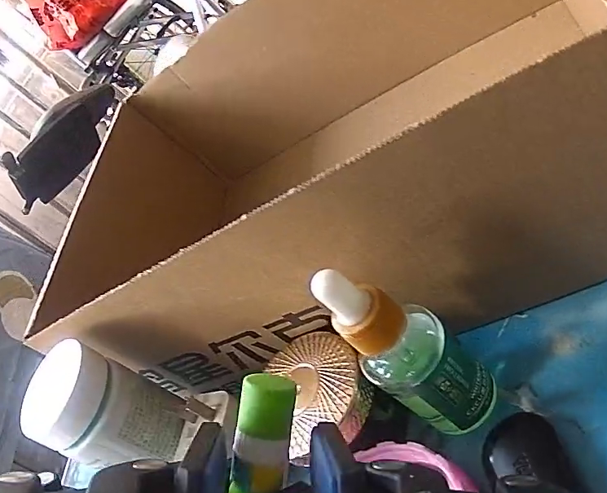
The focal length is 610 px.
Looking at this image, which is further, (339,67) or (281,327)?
(339,67)

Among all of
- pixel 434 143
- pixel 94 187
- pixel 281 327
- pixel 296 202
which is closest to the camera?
pixel 434 143

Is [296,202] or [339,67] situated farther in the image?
[339,67]

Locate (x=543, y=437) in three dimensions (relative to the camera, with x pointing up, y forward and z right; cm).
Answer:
(-6.9, 20.5, 8.9)

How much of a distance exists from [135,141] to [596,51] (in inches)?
13.90

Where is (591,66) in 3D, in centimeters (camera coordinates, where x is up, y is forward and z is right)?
(5.4, 16.2, 8.5)

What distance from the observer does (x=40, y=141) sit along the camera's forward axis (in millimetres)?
1163

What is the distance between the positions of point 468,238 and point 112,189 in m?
0.268

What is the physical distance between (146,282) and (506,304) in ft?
0.513

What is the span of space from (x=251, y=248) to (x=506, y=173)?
9.9 cm

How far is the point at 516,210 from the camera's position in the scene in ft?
0.691

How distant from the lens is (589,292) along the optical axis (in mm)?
242

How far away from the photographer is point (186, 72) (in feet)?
1.420

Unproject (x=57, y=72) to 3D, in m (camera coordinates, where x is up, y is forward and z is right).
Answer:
(0.622, 1.963, -0.847)

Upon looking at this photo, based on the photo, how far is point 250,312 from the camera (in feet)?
0.888

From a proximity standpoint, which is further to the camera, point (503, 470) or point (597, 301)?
point (597, 301)

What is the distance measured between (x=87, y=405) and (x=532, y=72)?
0.732 ft

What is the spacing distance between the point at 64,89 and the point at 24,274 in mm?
740

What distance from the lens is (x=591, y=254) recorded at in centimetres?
22.7

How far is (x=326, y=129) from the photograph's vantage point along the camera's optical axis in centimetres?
45.9

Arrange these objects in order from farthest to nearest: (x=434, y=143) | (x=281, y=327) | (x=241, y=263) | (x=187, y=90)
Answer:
(x=187, y=90)
(x=281, y=327)
(x=241, y=263)
(x=434, y=143)

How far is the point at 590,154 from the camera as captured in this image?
188 mm

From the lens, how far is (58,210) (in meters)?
1.806
